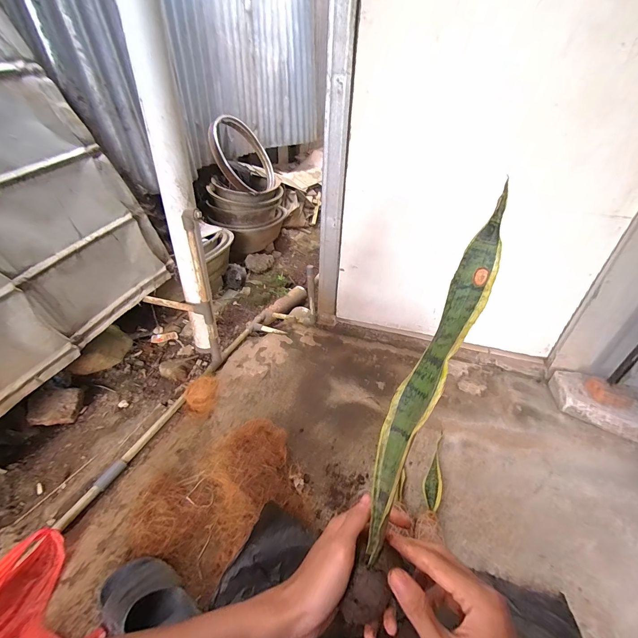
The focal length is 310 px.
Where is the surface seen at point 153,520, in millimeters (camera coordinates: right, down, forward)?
(-363, 444, 682)

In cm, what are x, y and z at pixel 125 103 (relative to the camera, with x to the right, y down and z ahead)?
(-64.5, -72.0, 103.3)

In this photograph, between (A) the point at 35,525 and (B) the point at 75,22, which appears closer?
(A) the point at 35,525

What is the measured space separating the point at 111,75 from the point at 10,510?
4.121 feet

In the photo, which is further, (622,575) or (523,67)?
(523,67)

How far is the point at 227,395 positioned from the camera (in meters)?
1.029

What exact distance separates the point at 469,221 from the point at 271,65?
6.552 feet

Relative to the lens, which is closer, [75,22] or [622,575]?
[622,575]

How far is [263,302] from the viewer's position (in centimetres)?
158.4

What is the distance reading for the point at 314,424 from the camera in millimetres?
940

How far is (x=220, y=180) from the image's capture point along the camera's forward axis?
6.025 feet

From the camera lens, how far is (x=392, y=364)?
3.836ft

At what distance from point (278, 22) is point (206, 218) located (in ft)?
4.816

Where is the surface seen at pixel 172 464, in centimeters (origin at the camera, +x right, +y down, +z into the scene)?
(-39.1, 38.7, 82.4)

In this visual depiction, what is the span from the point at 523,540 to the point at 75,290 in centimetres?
135.5

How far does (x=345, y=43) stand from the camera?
0.823 m

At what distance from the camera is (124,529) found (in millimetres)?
700

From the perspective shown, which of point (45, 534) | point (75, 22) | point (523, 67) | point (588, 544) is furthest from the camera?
point (75, 22)

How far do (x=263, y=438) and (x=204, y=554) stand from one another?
277 millimetres

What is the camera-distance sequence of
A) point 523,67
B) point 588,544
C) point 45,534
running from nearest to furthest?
point 45,534 → point 588,544 → point 523,67

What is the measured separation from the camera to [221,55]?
5.515ft

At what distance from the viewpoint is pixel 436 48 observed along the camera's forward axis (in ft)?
2.563

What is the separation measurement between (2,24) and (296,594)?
131.1 cm
